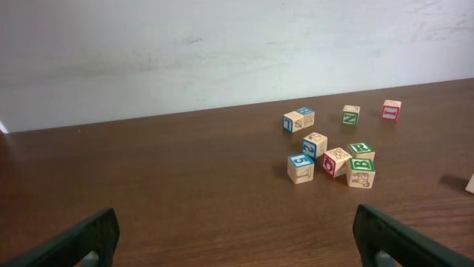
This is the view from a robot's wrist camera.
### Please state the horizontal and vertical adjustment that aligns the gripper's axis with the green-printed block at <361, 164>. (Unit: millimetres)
Right 176 millimeters, then down 116 millimeters.

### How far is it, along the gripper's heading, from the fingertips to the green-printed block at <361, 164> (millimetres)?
216 millimeters.

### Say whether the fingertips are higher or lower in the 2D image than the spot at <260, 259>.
Higher.

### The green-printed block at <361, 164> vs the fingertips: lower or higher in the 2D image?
Higher.

